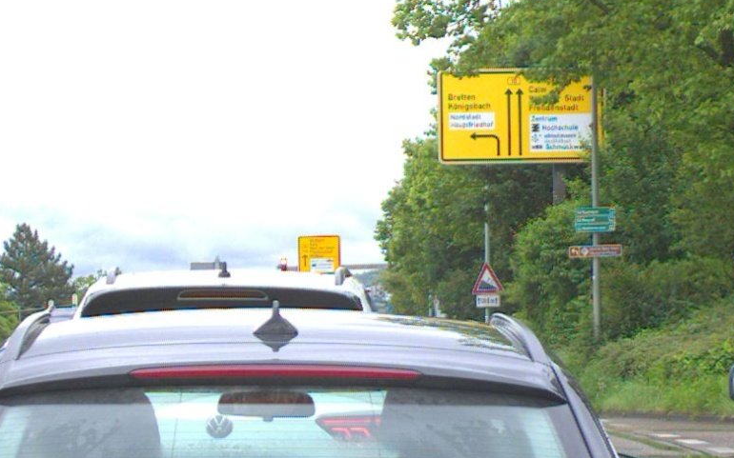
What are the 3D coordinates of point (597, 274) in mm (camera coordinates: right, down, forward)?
(4651, 926, 66102)

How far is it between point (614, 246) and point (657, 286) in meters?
1.14

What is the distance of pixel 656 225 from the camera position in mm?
64590

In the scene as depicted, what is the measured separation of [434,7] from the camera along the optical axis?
59.1 metres

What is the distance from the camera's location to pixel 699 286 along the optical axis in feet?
202

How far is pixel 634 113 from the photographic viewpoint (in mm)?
70530

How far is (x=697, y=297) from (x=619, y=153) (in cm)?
1027

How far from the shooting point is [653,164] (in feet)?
214

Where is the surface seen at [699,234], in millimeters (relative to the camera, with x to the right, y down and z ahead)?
(6577, 108, 64760)

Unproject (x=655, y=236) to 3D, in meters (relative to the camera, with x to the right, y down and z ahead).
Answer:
(5.77, 0.15, 65.46)

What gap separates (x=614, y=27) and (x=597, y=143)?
1529 cm

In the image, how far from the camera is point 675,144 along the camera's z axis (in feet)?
215

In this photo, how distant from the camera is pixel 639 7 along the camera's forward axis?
189ft

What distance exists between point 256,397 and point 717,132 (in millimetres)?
54837

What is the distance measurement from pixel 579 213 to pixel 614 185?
152cm

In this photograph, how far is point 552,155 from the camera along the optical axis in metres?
70.4

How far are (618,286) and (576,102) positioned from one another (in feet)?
20.7

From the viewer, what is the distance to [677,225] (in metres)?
64.9
